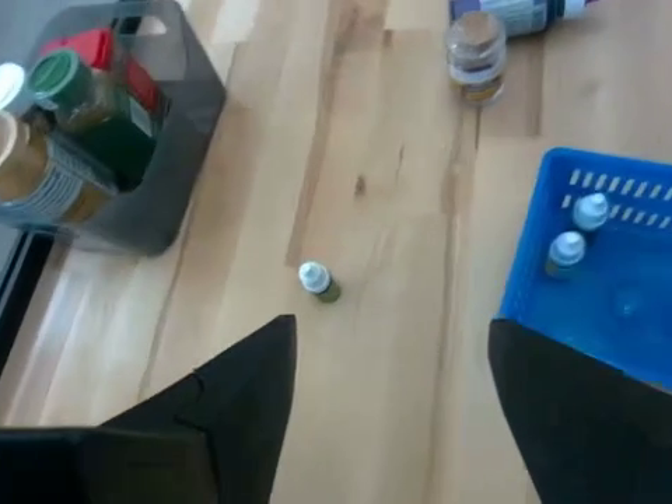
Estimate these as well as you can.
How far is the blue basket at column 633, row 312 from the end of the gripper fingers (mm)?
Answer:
About 225 millimeters from the blue basket at column 633, row 312.
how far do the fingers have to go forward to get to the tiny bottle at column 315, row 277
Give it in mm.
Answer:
Estimated 170 millimeters.
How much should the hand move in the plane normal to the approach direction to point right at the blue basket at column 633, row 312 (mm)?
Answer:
The gripper should go 157 millimeters to the right and 68 millimeters down.
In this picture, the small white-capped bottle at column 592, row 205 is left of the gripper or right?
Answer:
Right, that's it.
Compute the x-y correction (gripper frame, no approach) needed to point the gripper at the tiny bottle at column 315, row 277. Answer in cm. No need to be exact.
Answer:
To line the gripper up with the tiny bottle at column 315, row 277 in its own frame, it should move 3 centimeters to the left and 6 centimeters down.
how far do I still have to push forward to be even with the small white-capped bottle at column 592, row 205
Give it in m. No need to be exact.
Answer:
Roughly 0.15 meters.
